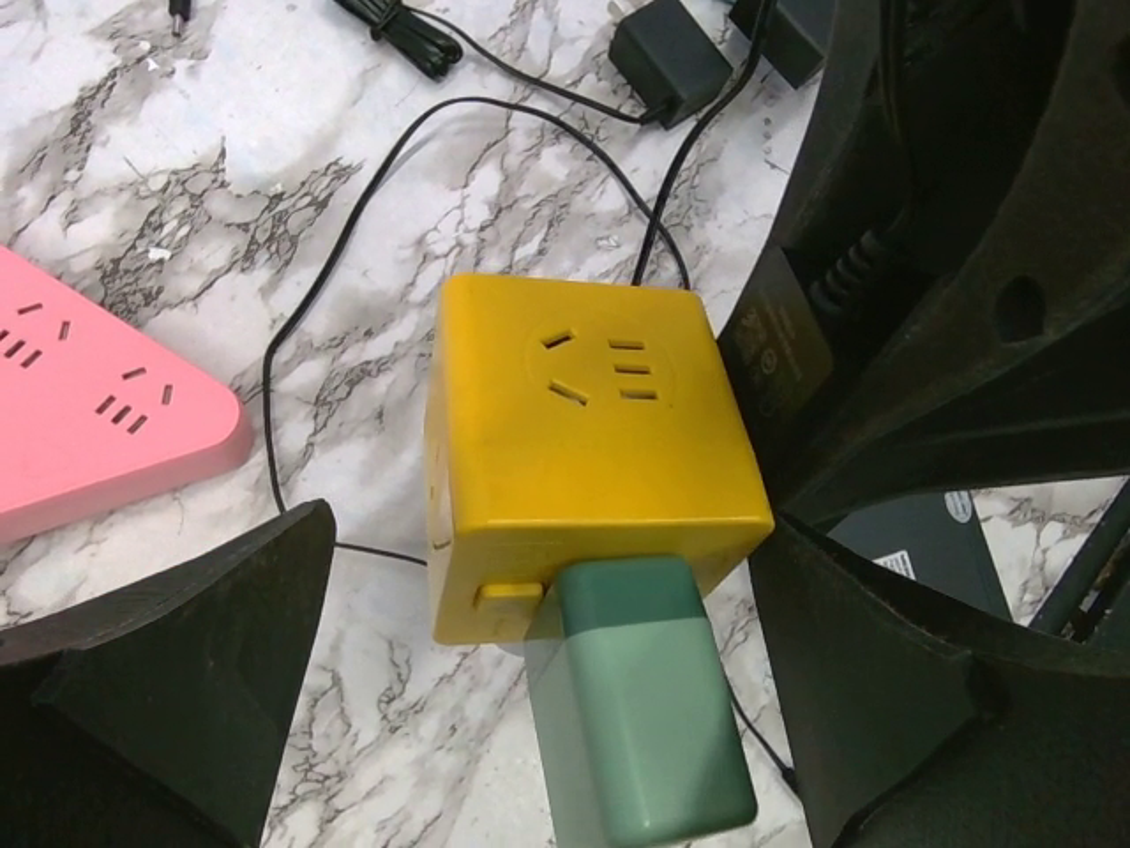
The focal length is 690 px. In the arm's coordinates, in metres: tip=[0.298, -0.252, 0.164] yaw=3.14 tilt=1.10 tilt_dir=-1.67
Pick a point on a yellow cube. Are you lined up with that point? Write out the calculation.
Yellow cube: pixel (592, 451)
Going straight down, the gripper lands at: (539, 520)
Offset right in the image ≈ 0.005 m
Offset up in the image ≈ 0.009 m
Image right, in the arm's axes = (cos(yaw), sin(yaw)) = (cos(3.14), sin(3.14)) = (-1.000, 0.002)
Image up, in the arm's axes = (-sin(yaw), cos(yaw)) = (-0.002, -1.000)
Move = offset right × image right + offset up × image up = 0.005 × (-1.000, 0.002) + 0.009 × (-0.002, -1.000) = (-0.005, -0.009) m
Goal = tip + move = (0.298, -0.252) + (-0.005, -0.009) = (0.293, -0.261) m
Distance to move = √((-0.005)² + (-0.009)²) = 0.010 m
Lined up (within 0.02 m)? 0.010 < 0.02, so yes
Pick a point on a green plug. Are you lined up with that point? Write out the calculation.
Green plug: pixel (643, 707)
Going straight down, the gripper lands at: (539, 520)
Offset right in the image ≈ 0.011 m
Offset up in the image ≈ -0.032 m
Image right, in the arm's axes = (cos(yaw), sin(yaw)) = (cos(3.14), sin(3.14)) = (-1.000, 0.002)
Image up, in the arm's axes = (-sin(yaw), cos(yaw)) = (-0.002, -1.000)
Move = offset right × image right + offset up × image up = 0.011 × (-1.000, 0.002) + (-0.032) × (-0.002, -1.000) = (-0.011, 0.032) m
Goal = tip + move = (0.298, -0.252) + (-0.011, 0.032) = (0.287, -0.220) m
Distance to move = √((-0.011)² + 0.032²) = 0.034 m
Lined up (within 0.02 m)? 0.034 ≥ 0.02, so no
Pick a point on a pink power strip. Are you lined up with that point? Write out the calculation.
Pink power strip: pixel (89, 407)
Going straight down, the gripper lands at: (539, 520)
Offset right in the image ≈ -0.143 m
Offset up in the image ≈ 0.046 m
Image right, in the arm's axes = (cos(yaw), sin(yaw)) = (cos(3.14), sin(3.14)) = (-1.000, 0.002)
Image up, in the arm's axes = (-sin(yaw), cos(yaw)) = (-0.002, -1.000)
Move = offset right × image right + offset up × image up = -0.143 × (-1.000, 0.002) + 0.046 × (-0.002, -1.000) = (0.143, -0.046) m
Goal = tip + move = (0.298, -0.252) + (0.143, -0.046) = (0.441, -0.298) m
Distance to move = √(0.143² + (-0.046)²) = 0.150 m
Lined up (within 0.02 m)? 0.150 ≥ 0.02, so no
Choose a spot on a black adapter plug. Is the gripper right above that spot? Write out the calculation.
Black adapter plug: pixel (786, 345)
Going straight down, the gripper lands at: (539, 520)
Offset right in the image ≈ 0.044 m
Offset up in the image ≈ 0.032 m
Image right, in the arm's axes = (cos(yaw), sin(yaw)) = (cos(3.14), sin(3.14)) = (-1.000, 0.002)
Image up, in the arm's axes = (-sin(yaw), cos(yaw)) = (-0.002, -1.000)
Move = offset right × image right + offset up × image up = 0.044 × (-1.000, 0.002) + 0.032 × (-0.002, -1.000) = (-0.044, -0.032) m
Goal = tip + move = (0.298, -0.252) + (-0.044, -0.032) = (0.254, -0.284) m
Distance to move = √((-0.044)² + (-0.032)²) = 0.054 m
Lined up (within 0.02 m)? 0.054 ≥ 0.02, so no
